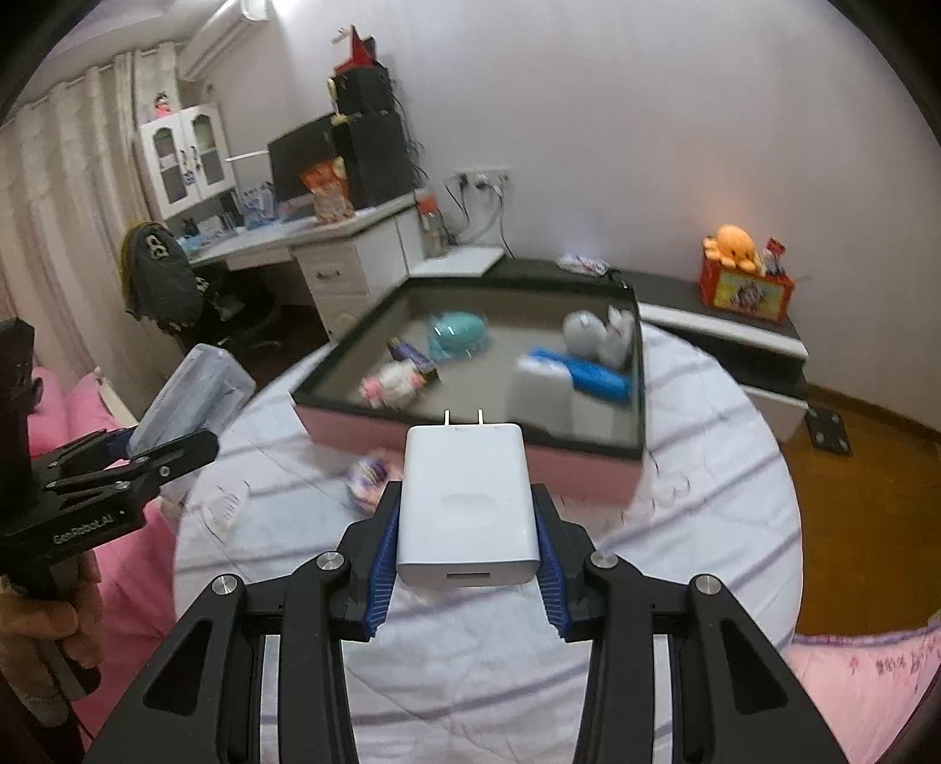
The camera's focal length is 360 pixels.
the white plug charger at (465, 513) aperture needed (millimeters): 38
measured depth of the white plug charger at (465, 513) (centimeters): 9.8
